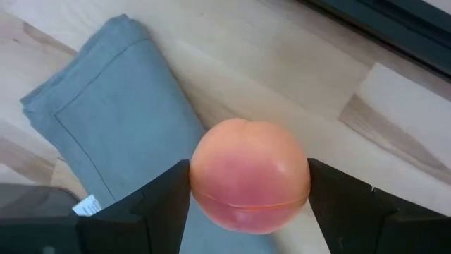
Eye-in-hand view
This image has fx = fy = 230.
**Question:** Which lateral direction should the grey-blue cloth near (108,110) be displaced in so that it is horizontally centred in the frame, the camera remaining stationary?
**Answer:** right

**Question:** Estimate the width of the round peach-coloured toy fruit near (249,175): is it below 3 in? Answer yes or no.
**Answer:** yes

**Question:** Getting the grey-blue cloth near (108,110) to the round peach-coloured toy fruit near (249,175) means moving it which way on screen, right or left?
**Answer:** right

